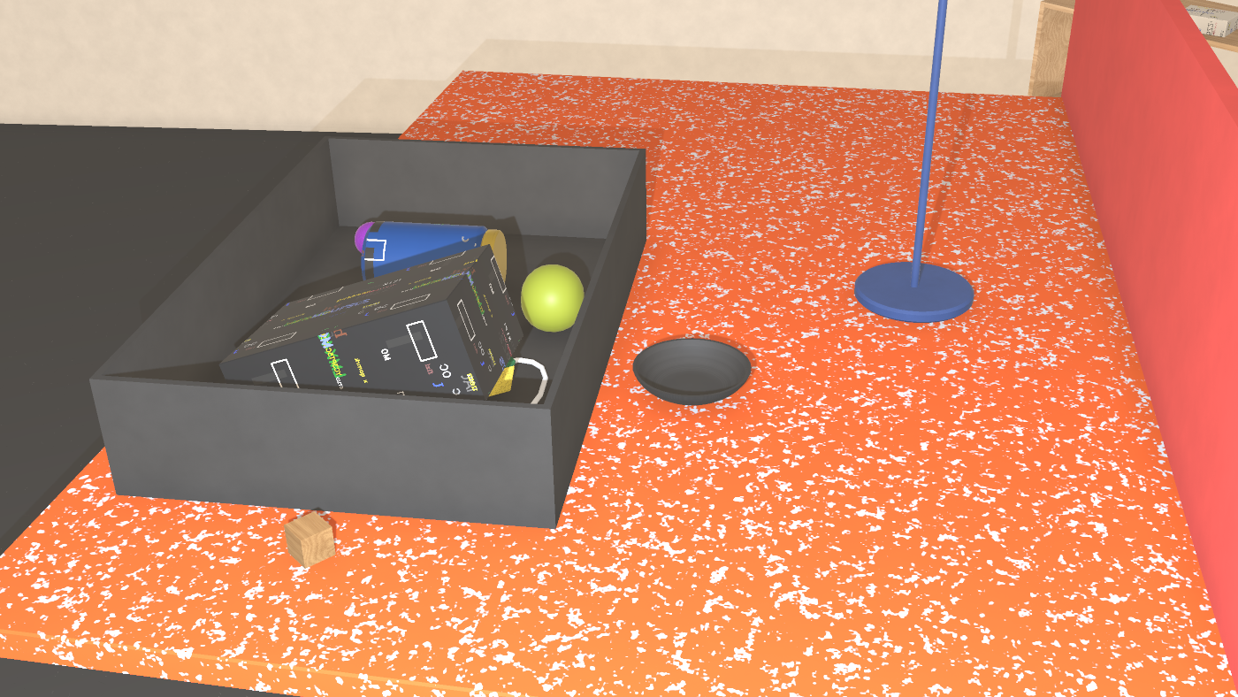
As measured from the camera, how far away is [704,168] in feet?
6.184

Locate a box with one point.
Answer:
[391, 334]

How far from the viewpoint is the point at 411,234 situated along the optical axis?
149.3cm

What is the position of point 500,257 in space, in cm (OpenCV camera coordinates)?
(-13.2, -10.2, 151.9)

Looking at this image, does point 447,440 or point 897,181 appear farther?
point 897,181

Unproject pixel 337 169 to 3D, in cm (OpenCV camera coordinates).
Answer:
(-35.0, -22.3, 168.3)

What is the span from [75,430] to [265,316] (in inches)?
56.96

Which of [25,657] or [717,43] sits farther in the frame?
[717,43]

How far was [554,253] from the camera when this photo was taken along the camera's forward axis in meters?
1.639

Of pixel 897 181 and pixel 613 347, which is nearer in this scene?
pixel 613 347

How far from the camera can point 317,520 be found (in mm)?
1124

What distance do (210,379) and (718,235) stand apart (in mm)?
646

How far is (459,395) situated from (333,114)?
3.279 m

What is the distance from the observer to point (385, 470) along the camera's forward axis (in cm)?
115.3

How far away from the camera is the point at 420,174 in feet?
5.480

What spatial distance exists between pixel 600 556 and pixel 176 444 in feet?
1.255

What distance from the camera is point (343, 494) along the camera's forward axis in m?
1.173

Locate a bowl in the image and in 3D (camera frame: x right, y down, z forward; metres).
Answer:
(691, 371), at (0.075, 0.023, 1.383)

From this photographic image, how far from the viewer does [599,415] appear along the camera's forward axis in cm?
131.8
